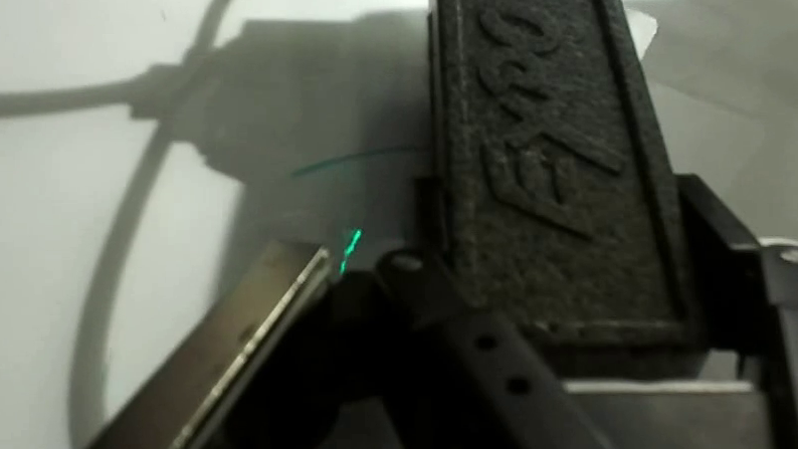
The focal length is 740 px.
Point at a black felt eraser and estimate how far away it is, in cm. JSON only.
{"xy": [537, 117], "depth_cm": 16.6}
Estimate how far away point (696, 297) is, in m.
0.134
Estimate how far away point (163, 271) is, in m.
0.169
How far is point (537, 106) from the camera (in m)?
0.168
